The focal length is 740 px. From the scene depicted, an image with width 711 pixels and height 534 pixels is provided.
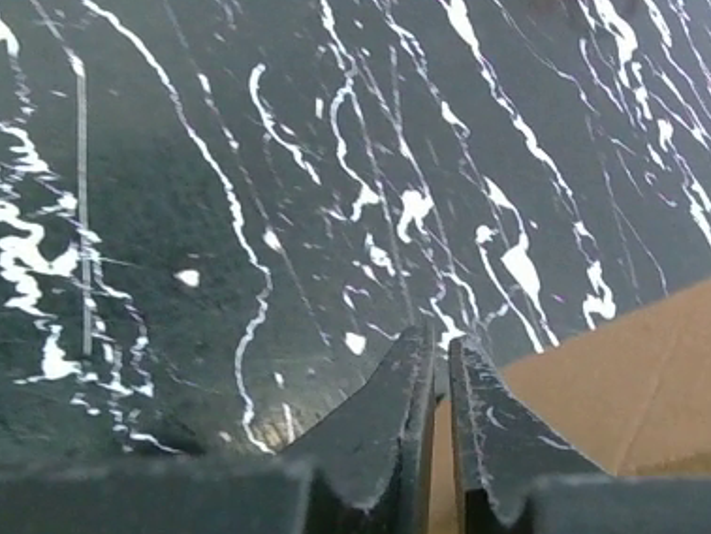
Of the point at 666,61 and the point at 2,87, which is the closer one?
the point at 2,87

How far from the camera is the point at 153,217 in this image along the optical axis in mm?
188

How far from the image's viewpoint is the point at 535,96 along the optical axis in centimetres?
30.3

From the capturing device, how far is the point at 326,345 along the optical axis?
20.2cm

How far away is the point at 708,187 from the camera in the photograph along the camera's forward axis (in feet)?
1.195

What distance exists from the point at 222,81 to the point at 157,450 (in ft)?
0.343

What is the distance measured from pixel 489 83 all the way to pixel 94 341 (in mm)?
185

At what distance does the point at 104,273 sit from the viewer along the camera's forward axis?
0.580 ft

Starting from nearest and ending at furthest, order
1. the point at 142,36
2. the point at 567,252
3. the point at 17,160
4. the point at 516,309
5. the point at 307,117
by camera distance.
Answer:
the point at 17,160 → the point at 142,36 → the point at 307,117 → the point at 516,309 → the point at 567,252

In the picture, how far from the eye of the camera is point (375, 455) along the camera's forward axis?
0.086m

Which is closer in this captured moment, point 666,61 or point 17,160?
point 17,160

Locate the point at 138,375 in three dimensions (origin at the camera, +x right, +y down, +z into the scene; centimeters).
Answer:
(-4.8, 2.4, 17.2)

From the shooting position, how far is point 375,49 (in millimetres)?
257

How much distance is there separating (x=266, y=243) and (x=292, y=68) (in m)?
0.063

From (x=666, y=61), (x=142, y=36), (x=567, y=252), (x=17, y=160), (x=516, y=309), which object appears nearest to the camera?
(x=17, y=160)

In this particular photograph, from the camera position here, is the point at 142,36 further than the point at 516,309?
No

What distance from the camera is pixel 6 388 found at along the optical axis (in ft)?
0.516

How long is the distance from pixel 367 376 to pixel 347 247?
105 mm

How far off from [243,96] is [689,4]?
354 millimetres

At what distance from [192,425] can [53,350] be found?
0.034 meters

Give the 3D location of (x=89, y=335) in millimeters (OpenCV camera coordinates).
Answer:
(-58, 15, 170)

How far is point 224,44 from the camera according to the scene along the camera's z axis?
0.725 feet

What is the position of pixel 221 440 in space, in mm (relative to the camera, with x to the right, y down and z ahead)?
(-31, 40, 177)
